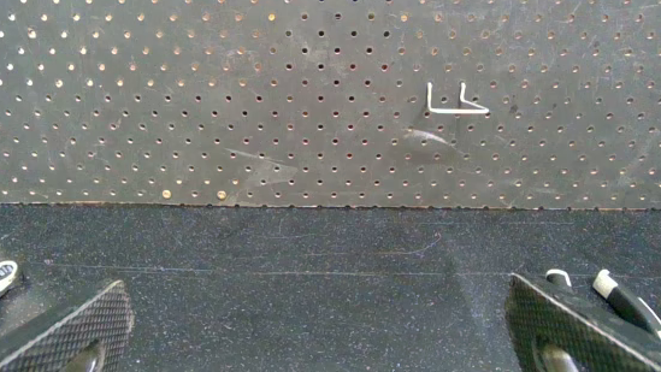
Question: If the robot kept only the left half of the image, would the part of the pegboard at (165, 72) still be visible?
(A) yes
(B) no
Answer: A

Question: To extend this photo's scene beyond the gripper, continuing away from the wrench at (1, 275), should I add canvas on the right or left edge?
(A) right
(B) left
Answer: A

